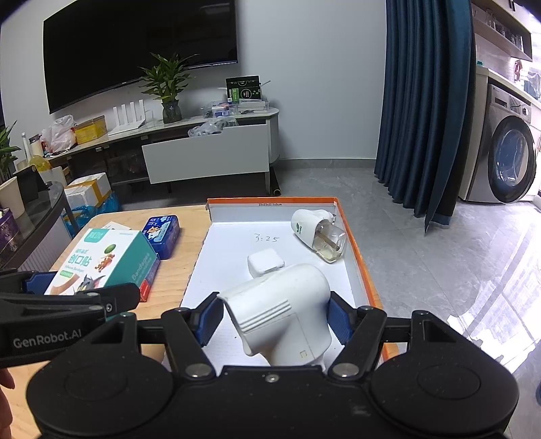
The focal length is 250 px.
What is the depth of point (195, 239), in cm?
41.6
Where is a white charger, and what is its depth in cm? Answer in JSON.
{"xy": [265, 265], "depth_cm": 31.5}
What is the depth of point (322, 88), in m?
1.317
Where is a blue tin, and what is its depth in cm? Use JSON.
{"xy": [161, 231], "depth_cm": 38.4}
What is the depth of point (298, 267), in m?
0.122
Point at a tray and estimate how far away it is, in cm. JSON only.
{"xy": [358, 257], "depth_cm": 29.8}
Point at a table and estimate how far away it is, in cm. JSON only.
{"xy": [189, 216], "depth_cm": 47.7}
